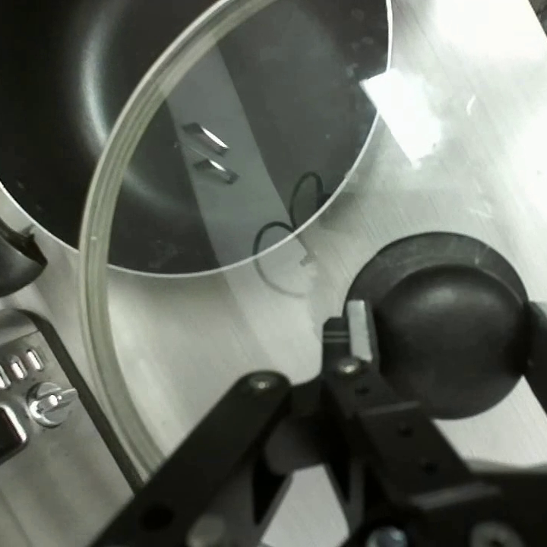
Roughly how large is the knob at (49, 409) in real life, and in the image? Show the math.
True span ≈ 3.1 cm
Endpoints: (45, 426), (56, 384)
Apparent span = √((56 − 45)² + (426 − 384)²) = 43 px
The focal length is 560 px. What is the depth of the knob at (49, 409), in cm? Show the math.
Distance = focal length × true span / apparent span = 560 × 3.1 / 43 = 40.4 cm
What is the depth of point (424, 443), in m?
0.095
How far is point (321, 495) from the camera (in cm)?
43.9
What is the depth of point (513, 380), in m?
0.158
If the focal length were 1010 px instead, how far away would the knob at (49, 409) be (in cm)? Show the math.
Distance = focal length × true span / apparent span = 1010 × 3.1 / 43 = 72.8 cm
